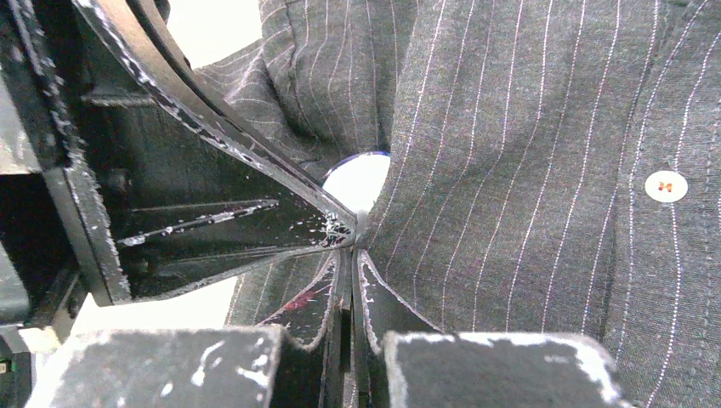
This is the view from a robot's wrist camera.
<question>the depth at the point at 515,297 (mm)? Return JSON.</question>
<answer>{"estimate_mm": 149}</answer>
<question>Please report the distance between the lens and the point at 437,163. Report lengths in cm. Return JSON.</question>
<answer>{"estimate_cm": 16}</answer>
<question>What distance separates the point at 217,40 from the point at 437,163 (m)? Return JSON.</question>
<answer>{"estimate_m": 0.20}</answer>
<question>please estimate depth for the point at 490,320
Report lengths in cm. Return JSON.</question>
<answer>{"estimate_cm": 15}</answer>
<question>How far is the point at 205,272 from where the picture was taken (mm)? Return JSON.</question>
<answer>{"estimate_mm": 122}</answer>
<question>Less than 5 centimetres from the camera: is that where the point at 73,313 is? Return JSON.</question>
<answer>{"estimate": false}</answer>
